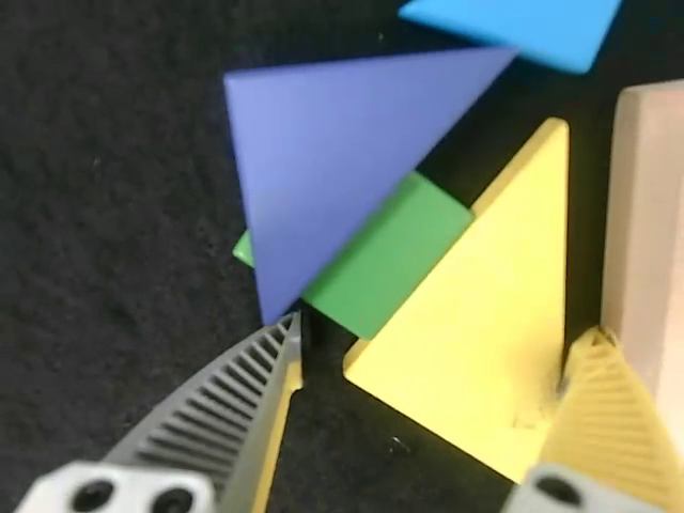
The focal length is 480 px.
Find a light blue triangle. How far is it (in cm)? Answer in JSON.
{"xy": [512, 21], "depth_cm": 8.0}
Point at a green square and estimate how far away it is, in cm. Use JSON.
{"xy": [378, 257], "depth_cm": 9.7}
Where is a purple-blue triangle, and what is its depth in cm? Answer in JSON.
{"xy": [343, 161], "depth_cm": 8.2}
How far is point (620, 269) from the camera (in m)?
0.10
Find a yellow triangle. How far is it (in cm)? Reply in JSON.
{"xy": [480, 310], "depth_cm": 10.5}
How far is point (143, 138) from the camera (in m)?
0.09
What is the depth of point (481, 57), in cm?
8.0
